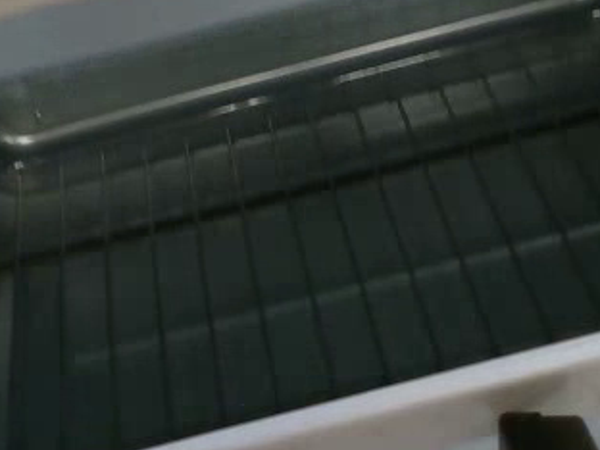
the spot at pixel (479, 350) depth (from camera) ... 46.3 cm
nearer the camera, the spot at pixel (14, 299) or the spot at pixel (414, 358) ... The spot at pixel (414, 358)
range to the spot at pixel (493, 208) ... 52.5 cm
the spot at pixel (314, 95) distance from lens ... 61.5 cm
the spot at pixel (258, 202) depth estimate ... 56.3 cm
estimated 3D distance, the spot at pixel (314, 95) to the spot at pixel (479, 350) ... 20.4 cm
